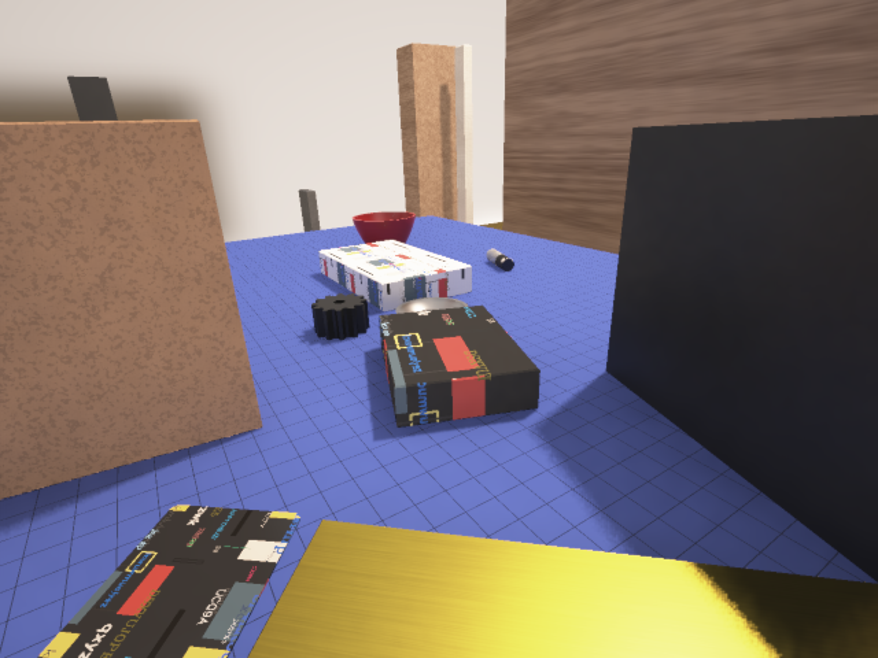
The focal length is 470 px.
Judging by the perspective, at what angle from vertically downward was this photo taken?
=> 68 degrees
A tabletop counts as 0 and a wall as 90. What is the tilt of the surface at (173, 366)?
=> 90 degrees
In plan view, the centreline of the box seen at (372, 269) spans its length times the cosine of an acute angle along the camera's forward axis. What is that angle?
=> 31 degrees
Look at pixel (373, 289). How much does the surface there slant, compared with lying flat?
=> 89 degrees
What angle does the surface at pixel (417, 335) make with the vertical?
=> 90 degrees
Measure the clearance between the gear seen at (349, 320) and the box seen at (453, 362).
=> 3 cm
